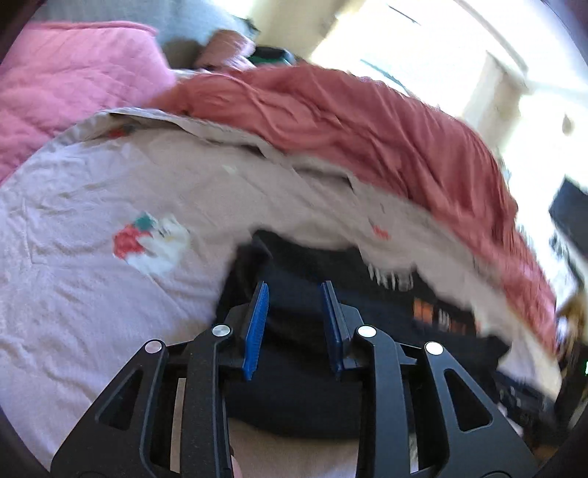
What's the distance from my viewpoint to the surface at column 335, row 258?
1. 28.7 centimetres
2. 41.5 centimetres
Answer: 1.
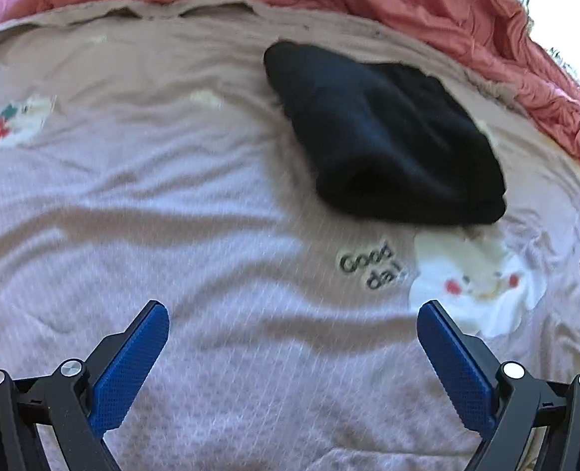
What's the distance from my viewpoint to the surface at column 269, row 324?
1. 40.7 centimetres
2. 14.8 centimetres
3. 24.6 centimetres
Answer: 2.
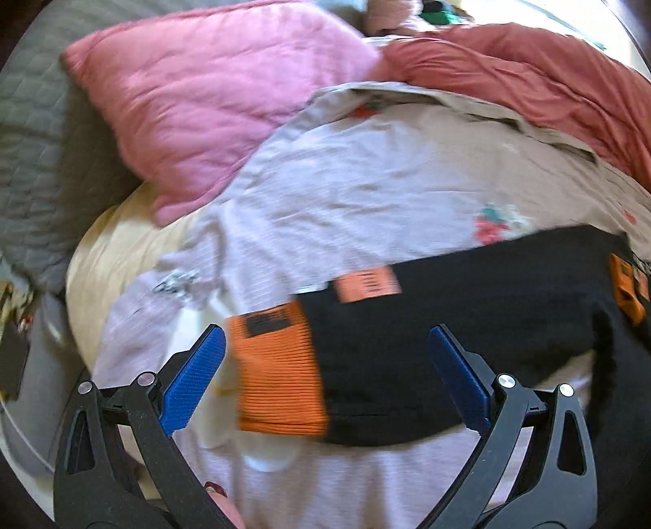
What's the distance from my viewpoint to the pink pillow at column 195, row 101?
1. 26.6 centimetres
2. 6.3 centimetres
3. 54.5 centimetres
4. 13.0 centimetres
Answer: 1.
